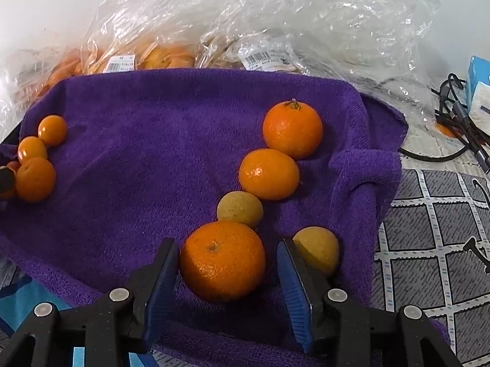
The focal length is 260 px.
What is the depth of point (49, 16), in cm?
33.3
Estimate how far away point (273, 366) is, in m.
0.075
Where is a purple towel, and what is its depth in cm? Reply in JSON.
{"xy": [155, 147], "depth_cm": 20.7}
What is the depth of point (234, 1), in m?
0.263
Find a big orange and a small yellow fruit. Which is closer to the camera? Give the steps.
Big orange: at (223, 254), depth ≈ 10.7 cm
Small yellow fruit: at (238, 206), depth ≈ 13.9 cm
Compare the depths: 10.7 < 13.9
Answer: big orange
